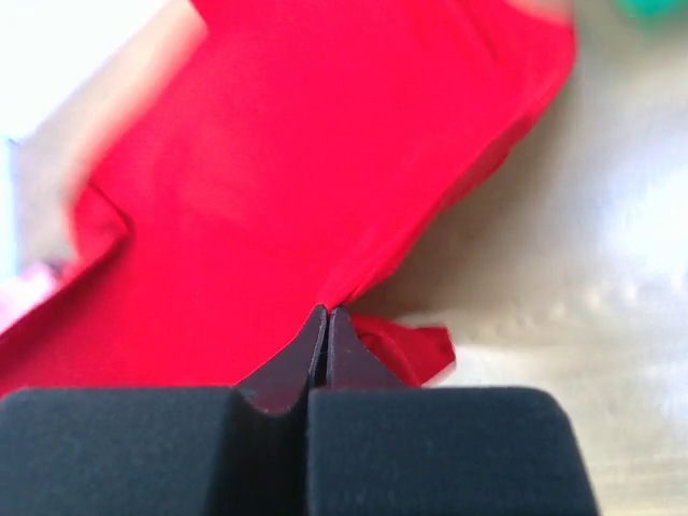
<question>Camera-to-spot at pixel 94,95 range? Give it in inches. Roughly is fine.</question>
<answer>24</answer>
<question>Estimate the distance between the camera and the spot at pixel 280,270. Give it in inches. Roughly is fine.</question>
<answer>15</answer>
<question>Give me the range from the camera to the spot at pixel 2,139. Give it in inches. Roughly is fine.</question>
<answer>32</answer>
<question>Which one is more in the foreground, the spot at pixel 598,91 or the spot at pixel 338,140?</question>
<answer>spot at pixel 598,91</answer>
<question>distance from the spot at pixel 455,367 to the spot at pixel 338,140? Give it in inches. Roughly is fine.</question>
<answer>8</answer>
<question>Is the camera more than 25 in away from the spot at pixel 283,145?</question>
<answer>No</answer>
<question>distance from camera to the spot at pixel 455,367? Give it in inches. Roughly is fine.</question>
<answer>12</answer>
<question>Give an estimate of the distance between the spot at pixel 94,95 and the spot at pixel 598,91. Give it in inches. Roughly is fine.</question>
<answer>26</answer>
